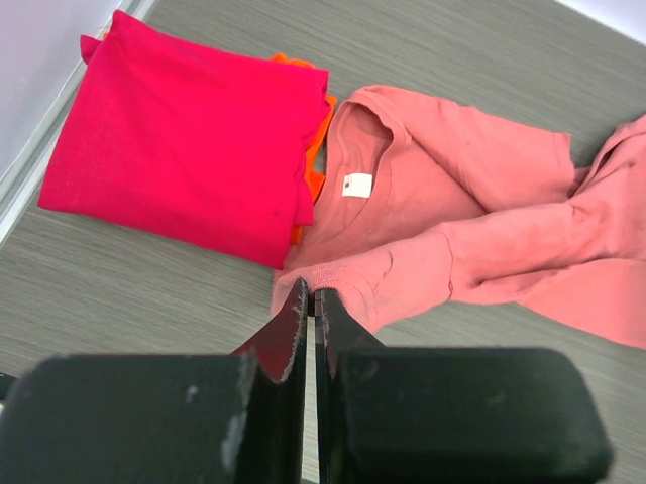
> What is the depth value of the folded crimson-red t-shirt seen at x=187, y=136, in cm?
Roughly 35.8 centimeters
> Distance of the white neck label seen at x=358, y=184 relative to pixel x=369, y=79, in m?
Roughly 0.142 meters
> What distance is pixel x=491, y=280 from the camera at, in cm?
Roughly 40.4 centimeters
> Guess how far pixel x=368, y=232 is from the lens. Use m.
Roughly 0.423 meters
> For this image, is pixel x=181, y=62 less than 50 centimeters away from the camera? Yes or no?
Yes
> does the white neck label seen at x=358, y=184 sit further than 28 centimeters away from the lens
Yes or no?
Yes
